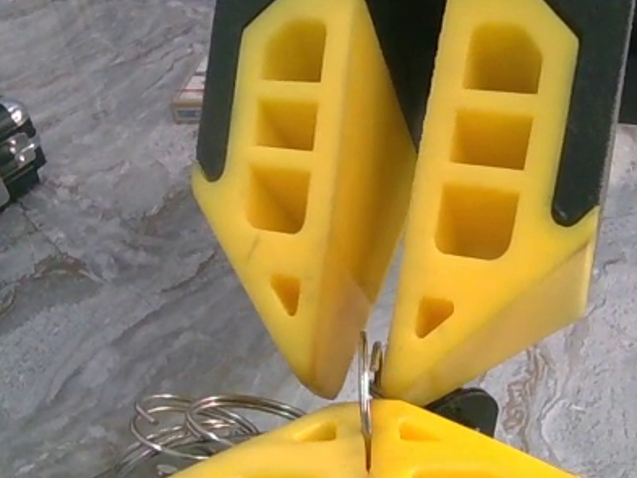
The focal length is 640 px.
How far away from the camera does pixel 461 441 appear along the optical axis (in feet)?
0.255

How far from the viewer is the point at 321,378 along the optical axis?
0.098 metres

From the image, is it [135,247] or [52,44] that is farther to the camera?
[52,44]

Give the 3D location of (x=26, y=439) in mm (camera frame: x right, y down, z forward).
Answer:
(-132, 91, 301)

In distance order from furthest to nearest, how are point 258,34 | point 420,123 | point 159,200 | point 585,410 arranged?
1. point 159,200
2. point 585,410
3. point 420,123
4. point 258,34

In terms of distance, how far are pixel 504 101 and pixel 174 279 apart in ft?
1.007

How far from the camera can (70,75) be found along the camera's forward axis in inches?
22.75

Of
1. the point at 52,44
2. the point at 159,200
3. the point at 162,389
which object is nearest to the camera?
the point at 162,389

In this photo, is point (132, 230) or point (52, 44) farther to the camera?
point (52, 44)

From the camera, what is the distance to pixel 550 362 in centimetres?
30.5

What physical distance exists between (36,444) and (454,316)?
0.886 ft

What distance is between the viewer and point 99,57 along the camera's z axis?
600mm

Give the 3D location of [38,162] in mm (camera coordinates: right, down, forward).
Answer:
(-189, -52, 437)

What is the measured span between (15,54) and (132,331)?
1.340 ft

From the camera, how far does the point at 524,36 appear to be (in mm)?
86

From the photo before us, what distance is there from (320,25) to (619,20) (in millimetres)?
44

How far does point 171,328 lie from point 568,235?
11.31 inches

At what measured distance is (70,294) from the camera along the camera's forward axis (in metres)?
0.369

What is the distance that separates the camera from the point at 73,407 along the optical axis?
1.025 ft

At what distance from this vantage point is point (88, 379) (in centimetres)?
32.3

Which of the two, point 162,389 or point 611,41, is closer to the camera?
point 611,41

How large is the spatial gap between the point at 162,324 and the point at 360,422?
10.90 inches

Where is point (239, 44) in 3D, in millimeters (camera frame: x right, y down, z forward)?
(-13, -32, 104)
